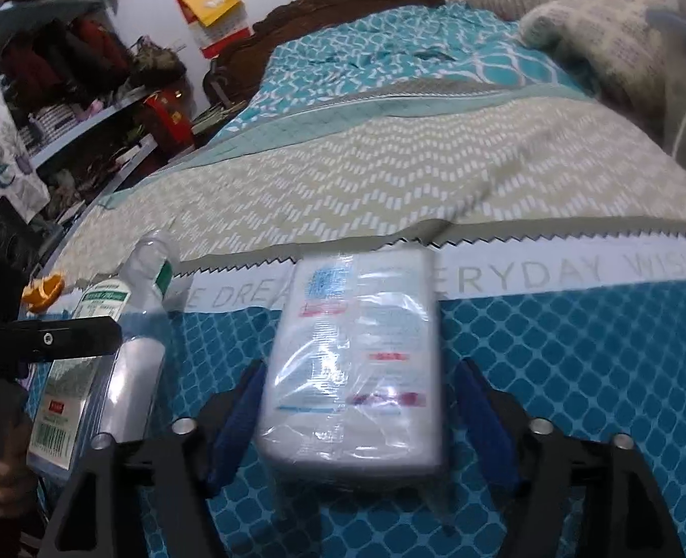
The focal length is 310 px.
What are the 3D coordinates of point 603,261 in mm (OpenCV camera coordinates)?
(143, -11, 128)

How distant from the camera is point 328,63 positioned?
1.25m

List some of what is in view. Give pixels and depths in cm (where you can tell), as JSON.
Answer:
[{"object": "orange scrap", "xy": [45, 289]}, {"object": "plastic-wrapped tissue pack", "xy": [361, 363], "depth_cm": 10.0}]

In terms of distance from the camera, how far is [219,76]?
1696 mm

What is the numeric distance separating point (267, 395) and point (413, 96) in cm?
47.7

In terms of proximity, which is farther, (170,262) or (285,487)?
(170,262)

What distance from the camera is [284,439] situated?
8.9 cm

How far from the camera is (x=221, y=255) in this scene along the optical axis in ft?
0.81

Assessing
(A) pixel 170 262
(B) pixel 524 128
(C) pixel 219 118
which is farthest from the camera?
(C) pixel 219 118

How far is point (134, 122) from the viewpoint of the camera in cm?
148.7

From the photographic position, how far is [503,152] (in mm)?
236

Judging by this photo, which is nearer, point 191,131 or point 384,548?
point 384,548

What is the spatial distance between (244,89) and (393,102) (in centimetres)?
186.6

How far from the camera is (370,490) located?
0.321 ft

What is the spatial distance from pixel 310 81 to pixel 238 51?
123.5cm

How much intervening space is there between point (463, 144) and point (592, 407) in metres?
0.26

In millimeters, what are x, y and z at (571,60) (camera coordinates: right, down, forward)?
(480, -481, 405)

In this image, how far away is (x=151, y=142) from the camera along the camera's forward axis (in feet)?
5.15
